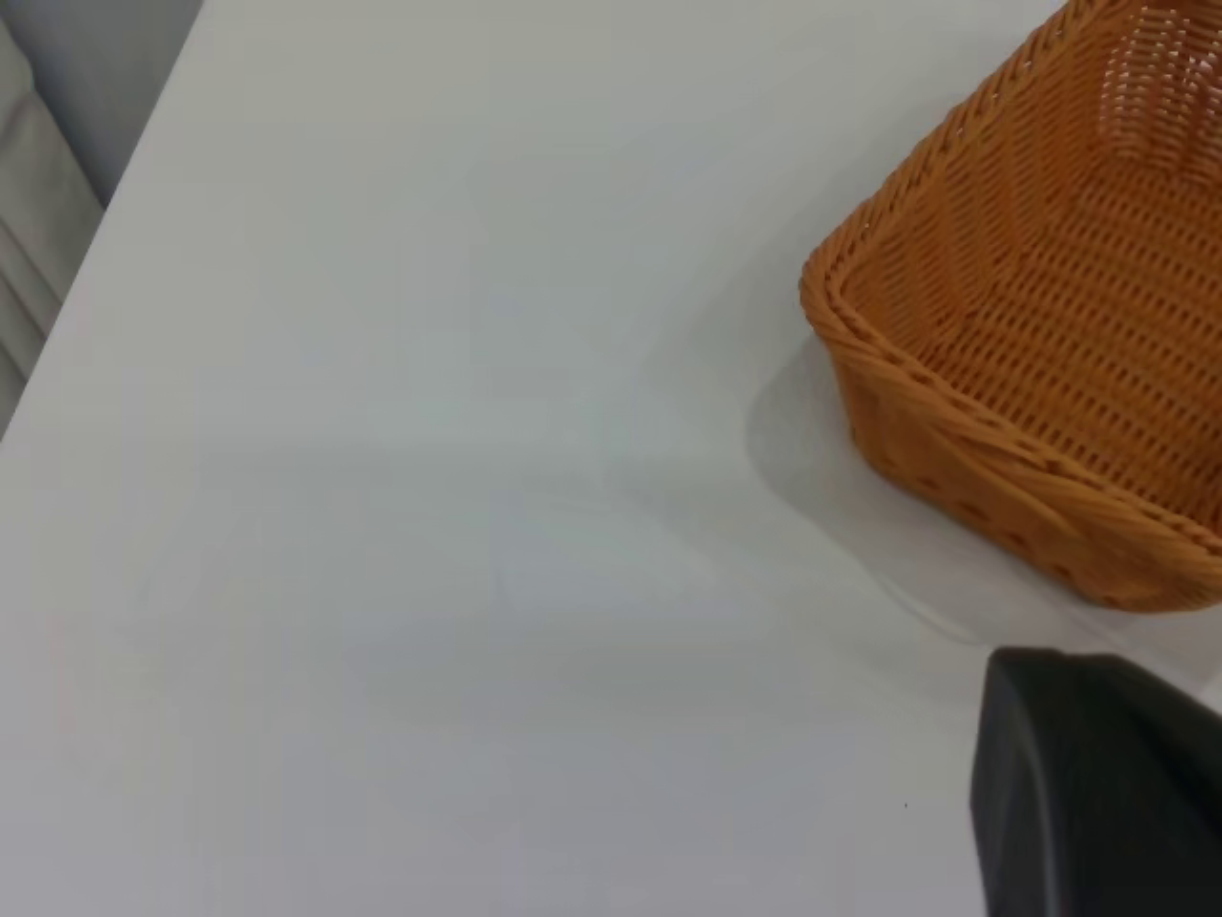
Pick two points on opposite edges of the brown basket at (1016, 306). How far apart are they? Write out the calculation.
Actual span: about 20.8 cm
Opposite edges: (1011, 56), (1011, 551)
Apparent span = 551 - 56 = 495 px
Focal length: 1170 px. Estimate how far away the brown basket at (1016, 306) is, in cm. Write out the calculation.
Depth = focal length * actual span / apparent span = 1170 * 20.8 / 495 = 49.2 cm
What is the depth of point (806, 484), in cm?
50.8
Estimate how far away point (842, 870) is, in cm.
43.0
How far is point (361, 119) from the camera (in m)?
0.61
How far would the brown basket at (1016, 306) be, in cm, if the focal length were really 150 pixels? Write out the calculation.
Depth = focal length * actual span / apparent span = 150 * 20.8 / 495 = 6.3 cm
